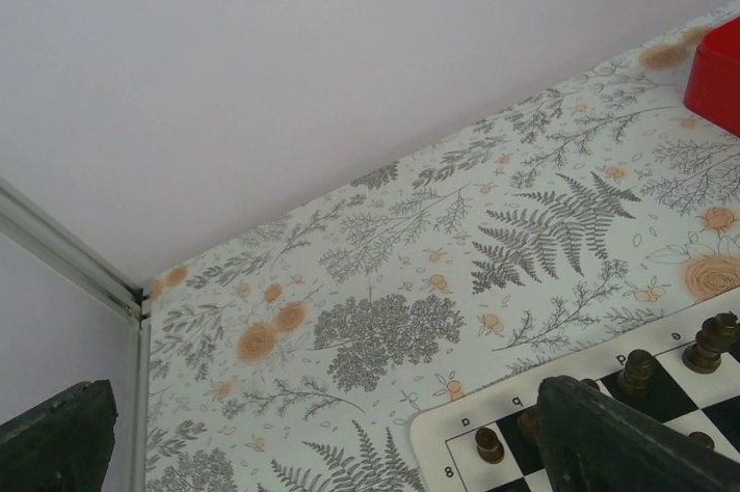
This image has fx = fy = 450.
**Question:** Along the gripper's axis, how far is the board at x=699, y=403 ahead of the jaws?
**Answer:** 13.5 centimetres.

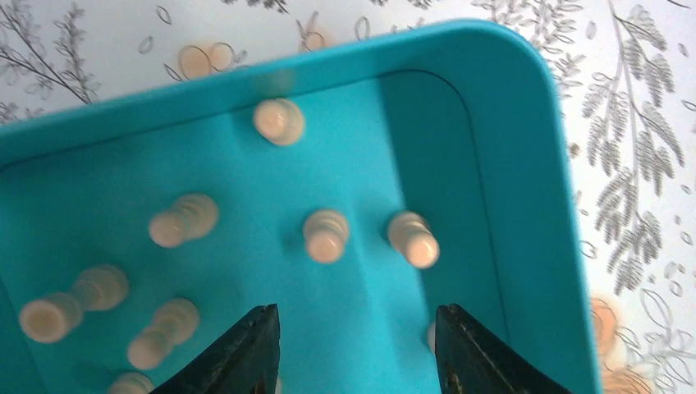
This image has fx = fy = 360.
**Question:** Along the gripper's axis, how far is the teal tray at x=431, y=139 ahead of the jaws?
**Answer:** 5.7 centimetres.

